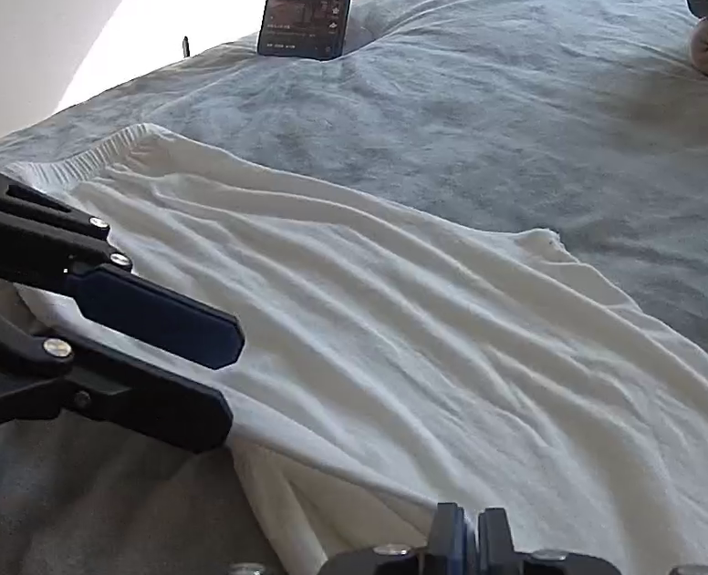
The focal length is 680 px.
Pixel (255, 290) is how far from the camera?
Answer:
28.4cm
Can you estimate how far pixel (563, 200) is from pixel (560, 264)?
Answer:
7.4cm
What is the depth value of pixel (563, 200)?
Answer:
33.3cm
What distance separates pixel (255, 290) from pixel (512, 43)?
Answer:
37.6cm
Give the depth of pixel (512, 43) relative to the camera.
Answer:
54.5cm
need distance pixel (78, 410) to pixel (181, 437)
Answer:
3.1cm
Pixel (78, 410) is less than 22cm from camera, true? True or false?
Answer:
True
